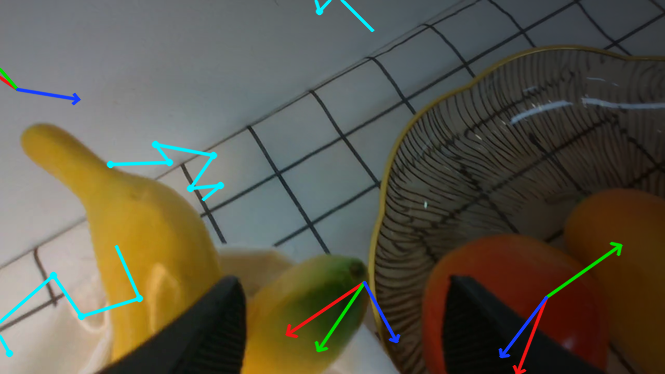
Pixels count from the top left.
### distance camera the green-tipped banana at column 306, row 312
Roughly 134 mm.

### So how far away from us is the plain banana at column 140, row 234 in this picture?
It's roughly 135 mm from the lens.

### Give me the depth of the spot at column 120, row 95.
The spot at column 120, row 95 sits about 226 mm away.

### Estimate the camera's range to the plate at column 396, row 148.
Maybe 258 mm.

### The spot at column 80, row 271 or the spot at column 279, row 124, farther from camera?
The spot at column 279, row 124, by depth.

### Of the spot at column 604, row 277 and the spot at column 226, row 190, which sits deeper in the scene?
It's the spot at column 226, row 190.

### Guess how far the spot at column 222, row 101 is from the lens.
Looks like 277 mm.

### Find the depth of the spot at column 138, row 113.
About 243 mm from the camera.

